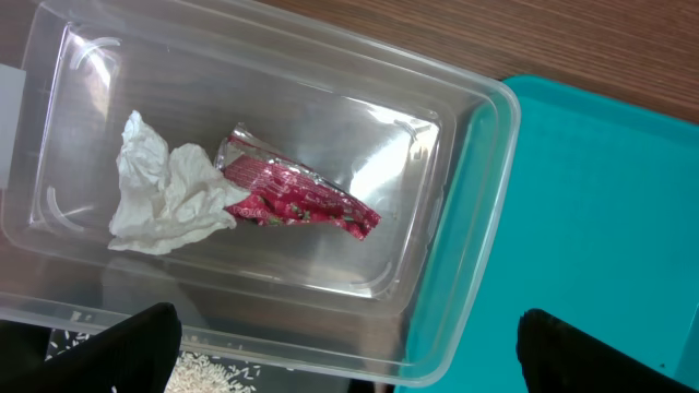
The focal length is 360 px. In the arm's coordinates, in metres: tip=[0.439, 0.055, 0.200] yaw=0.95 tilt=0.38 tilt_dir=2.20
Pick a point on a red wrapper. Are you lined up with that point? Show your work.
Red wrapper: pixel (295, 198)
Spot straight below the gripper: (320, 221)
Gap right in the image ~ -0.018 m
Gap up in the image ~ 0.018 m
Image right, in the arm's axes = (cos(yaw), sin(yaw)) = (cos(0.95), sin(0.95)) = (0.582, 0.813)
Image up, in the arm's axes = (-sin(yaw), cos(yaw)) = (-0.813, 0.582)
Move = gap right * image right + gap up * image up = -0.018 * (0.582, 0.813) + 0.018 * (-0.813, 0.582) = (-0.025, -0.004) m
New position = tip + move = (0.439, 0.055) + (-0.025, -0.004) = (0.414, 0.051) m
Distance to move = sqrt((-0.025)**2 + (-0.004)**2) = 0.025 m
Lined up (within 0.02 m)? 0.025 >= 0.02, so no
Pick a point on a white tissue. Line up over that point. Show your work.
White tissue: pixel (178, 192)
Spot straight below the gripper: (320, 221)
Gap right in the image ~ -0.096 m
Gap up in the image ~ 0.022 m
Image right, in the arm's axes = (cos(yaw), sin(yaw)) = (cos(0.95), sin(0.95)) = (0.582, 0.813)
Image up, in the arm's axes = (-sin(yaw), cos(yaw)) = (-0.813, 0.582)
Move = gap right * image right + gap up * image up = -0.096 * (0.582, 0.813) + 0.022 * (-0.813, 0.582) = (-0.074, -0.065) m
New position = tip + move = (0.439, 0.055) + (-0.074, -0.065) = (0.365, -0.010) m
Distance to move = sqrt((-0.074)**2 + (-0.065)**2) = 0.098 m
Already lined up (within 0.02 m)? 0.098 >= 0.02, so no
